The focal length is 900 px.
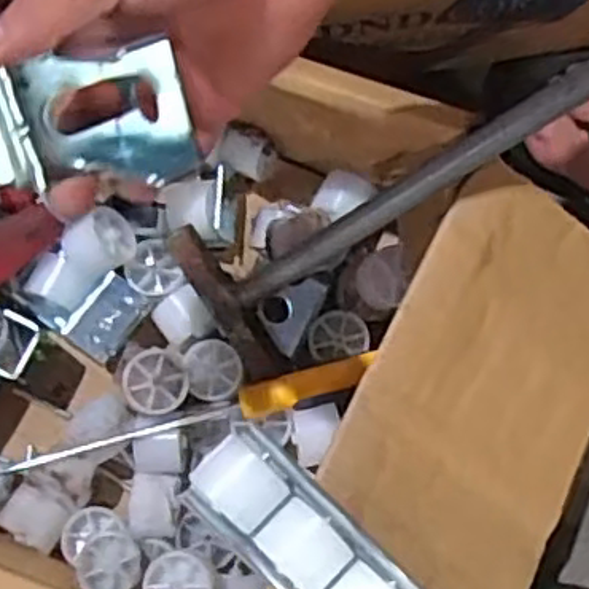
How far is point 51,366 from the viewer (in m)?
0.524

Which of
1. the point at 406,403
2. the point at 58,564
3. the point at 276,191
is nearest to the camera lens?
the point at 406,403

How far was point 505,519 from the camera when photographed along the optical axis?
452 mm

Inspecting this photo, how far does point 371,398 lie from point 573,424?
12.5 cm

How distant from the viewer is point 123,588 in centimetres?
45.4

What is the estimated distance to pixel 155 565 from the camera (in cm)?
45.6

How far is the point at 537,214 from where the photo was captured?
45.3 centimetres

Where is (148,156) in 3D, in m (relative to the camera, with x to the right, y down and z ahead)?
(-0.053, -0.050, 0.332)

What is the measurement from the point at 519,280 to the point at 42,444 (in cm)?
28.6

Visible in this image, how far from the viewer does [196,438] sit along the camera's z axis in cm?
50.6

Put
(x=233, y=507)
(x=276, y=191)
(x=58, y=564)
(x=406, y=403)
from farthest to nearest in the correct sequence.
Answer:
(x=276, y=191)
(x=58, y=564)
(x=406, y=403)
(x=233, y=507)

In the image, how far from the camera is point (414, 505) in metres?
0.426

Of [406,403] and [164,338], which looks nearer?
[406,403]

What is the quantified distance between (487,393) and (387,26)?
204mm

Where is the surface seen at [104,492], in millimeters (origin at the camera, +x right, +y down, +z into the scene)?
(-109, 114, 512)

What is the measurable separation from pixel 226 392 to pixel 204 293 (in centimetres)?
5.7

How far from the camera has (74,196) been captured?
1.063ft

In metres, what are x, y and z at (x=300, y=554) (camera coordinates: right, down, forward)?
(0.002, 0.103, 0.353)

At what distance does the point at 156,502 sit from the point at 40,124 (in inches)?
9.30

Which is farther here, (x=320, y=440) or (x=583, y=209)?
(x=583, y=209)

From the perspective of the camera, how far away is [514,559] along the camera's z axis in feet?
1.490

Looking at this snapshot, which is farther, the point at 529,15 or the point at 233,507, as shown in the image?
the point at 529,15

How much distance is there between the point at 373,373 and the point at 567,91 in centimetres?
15.6
